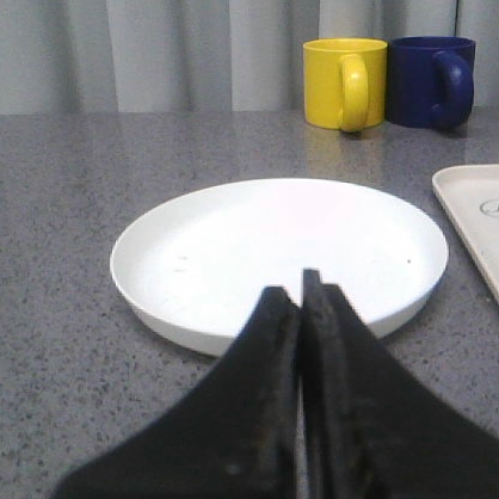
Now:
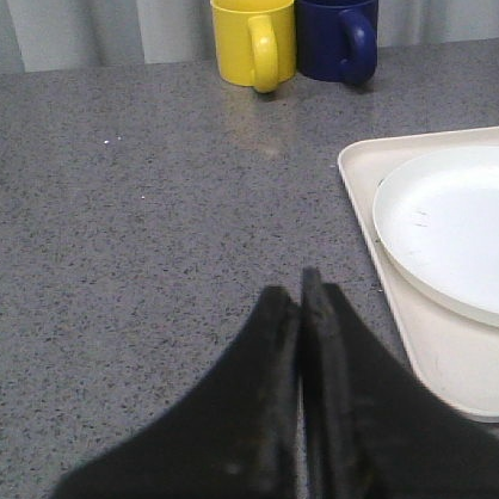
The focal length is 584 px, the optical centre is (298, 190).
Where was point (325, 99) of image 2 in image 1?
[415, 141]
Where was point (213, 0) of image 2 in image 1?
[305, 45]
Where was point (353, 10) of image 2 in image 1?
[449, 51]
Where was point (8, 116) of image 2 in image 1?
[96, 140]
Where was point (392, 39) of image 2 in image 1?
[486, 98]
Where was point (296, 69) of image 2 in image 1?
[384, 117]
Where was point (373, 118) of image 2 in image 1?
[468, 156]
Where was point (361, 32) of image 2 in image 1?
[457, 71]
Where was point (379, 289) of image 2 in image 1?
[486, 298]
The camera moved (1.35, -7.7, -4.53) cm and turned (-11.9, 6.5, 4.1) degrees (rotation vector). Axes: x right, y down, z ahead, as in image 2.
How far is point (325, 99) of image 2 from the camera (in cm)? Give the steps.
Same point in image 1: (415, 141)
Lens distortion: small
Without the rotation = (415, 141) rotated by (11.9, -6.5, -4.1) degrees = (342, 10)
Disparity in y = 10 − 99 = -89 px
Pixels from centre = 10 − 190 = -180 px
Depth = (focal length × move down − pixels from centre × move ahead) / disparity = (584 × (-7.7) − (-180) × (-4.53)) / (-89) = (-4496.8 − 815.4) / (-89) = -5312.2 / (-89) = 59.7 cm
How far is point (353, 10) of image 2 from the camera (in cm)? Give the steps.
Same point in image 1: (449, 51)
Lens distortion: small
Without the rotation = (449, 51) rotated by (11.9, -6.5, -4.1) degrees = (373, -90)
Disparity in y = -90 − 10 = -100 px
Pixels from centre = -90 − 190 = -280 px
Depth = (focal length × move down − pixels from centre × move ahead) / disparity = (584 × (-7.7) − (-280) × (-4.53)) / (-100) = (-4496.8 − 1268.4) / (-100) = -5765.2 / (-100) = 57.7 cm
